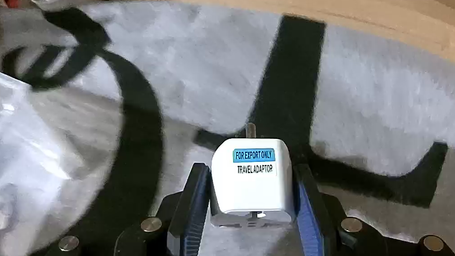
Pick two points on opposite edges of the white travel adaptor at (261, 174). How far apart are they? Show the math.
Physical size ~ 3.0 cm
Edge pixels: (212, 176), (291, 174)
Size in pixels = sqrt((291 - 212)**2 + (176 - 174)**2) = 79 px
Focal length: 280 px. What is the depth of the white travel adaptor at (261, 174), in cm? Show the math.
Depth = focal length * physical size / size in pixels = 280 * 3.0 / 79 = 10.6 cm
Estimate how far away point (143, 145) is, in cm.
17.0
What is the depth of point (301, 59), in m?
0.215
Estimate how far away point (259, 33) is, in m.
0.234
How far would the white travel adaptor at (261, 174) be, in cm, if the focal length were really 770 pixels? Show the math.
Depth = focal length * physical size / size in pixels = 770 * 3.0 / 79 = 29.2 cm
